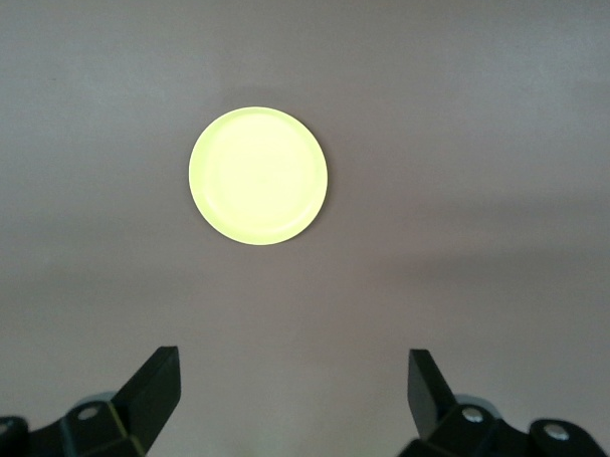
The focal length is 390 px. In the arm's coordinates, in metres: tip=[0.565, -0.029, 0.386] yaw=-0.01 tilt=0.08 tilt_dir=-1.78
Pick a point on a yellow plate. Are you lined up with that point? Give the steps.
Yellow plate: at (257, 163)
Spot straight below the gripper: (317, 208)
Gap right in the picture ≈ -0.079 m
Gap up in the picture ≈ 0.062 m
Picture right, in the arm's axes = (cos(yaw), sin(yaw)) = (cos(-0.01), sin(-0.01)) = (1.000, -0.010)
Picture up, in the arm's axes = (-sin(yaw), cos(yaw)) = (0.010, 1.000)
Move = gap right · picture right + gap up · picture up = -0.079 · (1.000, -0.010) + 0.062 · (0.010, 1.000) = (-0.078, 0.063) m
Target = tip + move = (0.565, -0.029) + (-0.078, 0.063) = (0.487, 0.034) m
Distance to move = √((-0.078)² + 0.063²) = 0.100 m
Lined up (within 0.02 m)? 0.100 ≥ 0.02, so no
